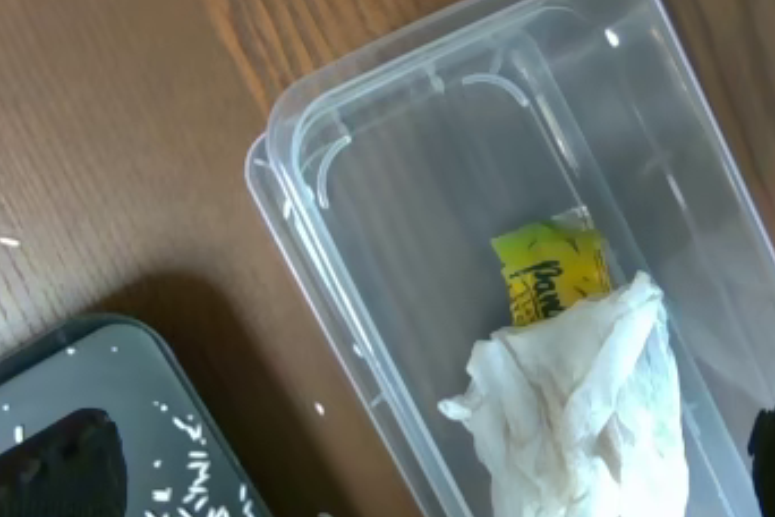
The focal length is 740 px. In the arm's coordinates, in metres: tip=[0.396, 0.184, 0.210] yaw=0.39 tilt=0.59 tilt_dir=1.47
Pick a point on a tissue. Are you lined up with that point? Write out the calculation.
Tissue: pixel (567, 409)
Going straight down, the gripper lands at: (270, 296)
Offset right in the picture ~ 0.115 m
Offset up in the picture ~ -0.044 m
Picture right, in the arm's axes = (cos(yaw), sin(yaw)) = (cos(0.39), sin(0.39)) = (0.925, 0.380)
Picture up, in the arm's axes = (-sin(yaw), cos(yaw)) = (-0.380, 0.925)
Move = offset right * picture right + offset up * picture up = 0.115 * (0.925, 0.380) + (-0.044) * (-0.380, 0.925) = (0.123, 0.003) m
Goal = tip + move = (0.396, 0.184) + (0.123, 0.003) = (0.519, 0.187) m
Distance to move = sqrt(0.123**2 + 0.003**2) = 0.123 m
Lined up (within 0.02 m)? 0.123 >= 0.02, so no
